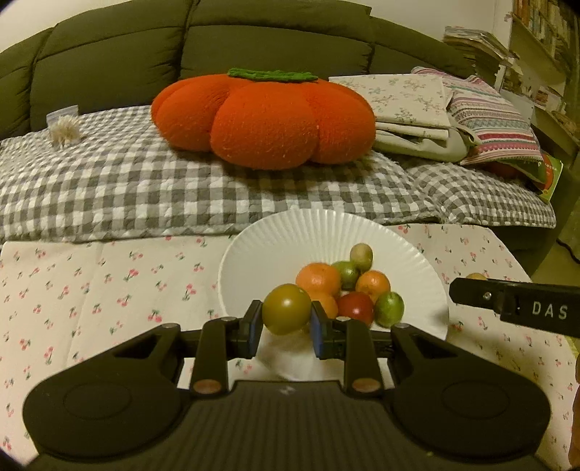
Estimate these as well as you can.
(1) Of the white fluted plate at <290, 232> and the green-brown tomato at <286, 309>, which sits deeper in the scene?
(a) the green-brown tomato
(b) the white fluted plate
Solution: b
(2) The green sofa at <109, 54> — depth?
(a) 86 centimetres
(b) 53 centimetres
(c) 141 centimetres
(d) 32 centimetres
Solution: b
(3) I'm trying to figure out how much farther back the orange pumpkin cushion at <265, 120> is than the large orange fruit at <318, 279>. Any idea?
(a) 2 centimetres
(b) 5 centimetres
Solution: b
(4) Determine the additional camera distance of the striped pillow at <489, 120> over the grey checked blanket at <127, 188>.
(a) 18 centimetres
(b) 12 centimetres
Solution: a
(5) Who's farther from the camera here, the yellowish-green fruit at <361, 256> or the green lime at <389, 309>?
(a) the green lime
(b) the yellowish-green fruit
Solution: b
